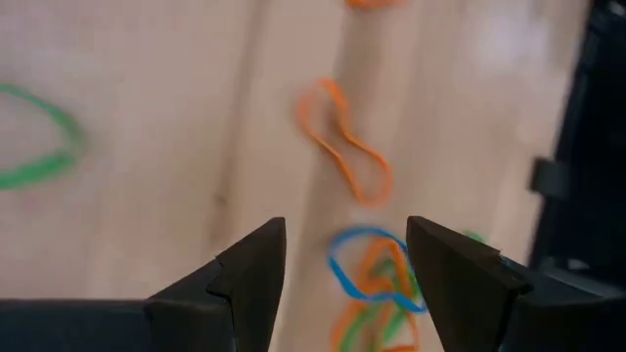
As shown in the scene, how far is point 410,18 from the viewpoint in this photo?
180 millimetres

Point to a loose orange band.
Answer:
(348, 147)

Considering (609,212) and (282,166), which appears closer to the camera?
(282,166)

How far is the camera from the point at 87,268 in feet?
0.456

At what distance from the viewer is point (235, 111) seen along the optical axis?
153 millimetres

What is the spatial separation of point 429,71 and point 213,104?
126 mm

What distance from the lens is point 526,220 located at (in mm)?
233

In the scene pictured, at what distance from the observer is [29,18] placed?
122mm

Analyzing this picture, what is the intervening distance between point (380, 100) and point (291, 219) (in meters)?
0.083

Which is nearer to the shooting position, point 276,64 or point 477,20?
point 276,64

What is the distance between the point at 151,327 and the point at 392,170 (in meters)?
0.166

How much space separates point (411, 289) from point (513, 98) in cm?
14.6

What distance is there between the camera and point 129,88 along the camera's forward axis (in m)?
0.137

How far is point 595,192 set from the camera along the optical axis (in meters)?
0.251

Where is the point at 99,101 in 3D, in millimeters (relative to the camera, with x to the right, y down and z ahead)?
(-92, -33, 133)

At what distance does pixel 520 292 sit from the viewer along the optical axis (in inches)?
2.27

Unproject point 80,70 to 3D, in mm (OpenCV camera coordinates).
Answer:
(-97, -45, 130)

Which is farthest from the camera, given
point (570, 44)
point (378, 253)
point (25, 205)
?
point (570, 44)
